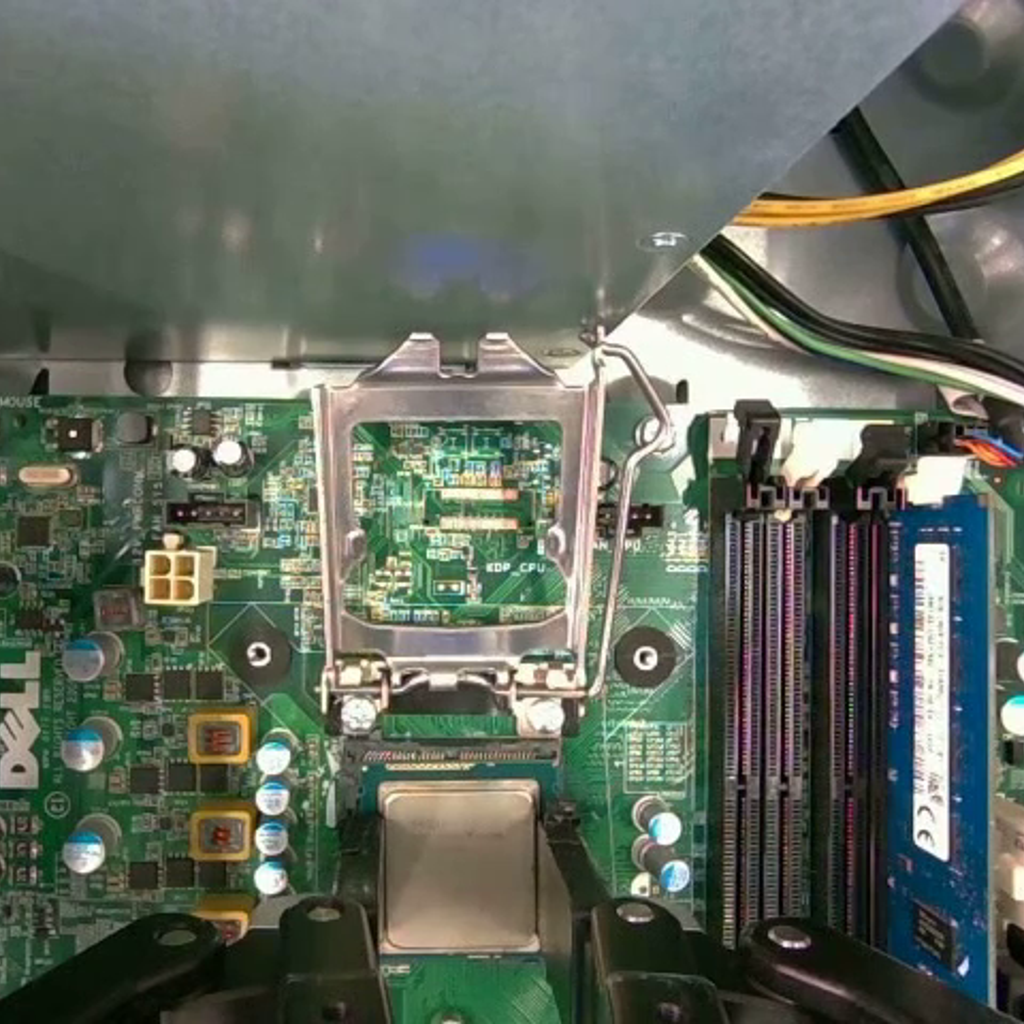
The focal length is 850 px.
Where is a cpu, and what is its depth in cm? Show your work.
Position in the image: (459, 858)
Edges: (458, 781), (458, 952)
Apparent size = 952 - 781 = 171 px
Physical size ≈ 3.1 cm
Distance from the camera = focal length × physical size / apparent size = 850 × 3.1 / 171 = 15.4 cm
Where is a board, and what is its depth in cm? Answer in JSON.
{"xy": [50, 579], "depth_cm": 16.3}
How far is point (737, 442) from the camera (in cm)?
16.2
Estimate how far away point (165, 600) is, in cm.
15.2
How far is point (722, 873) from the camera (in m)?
0.162
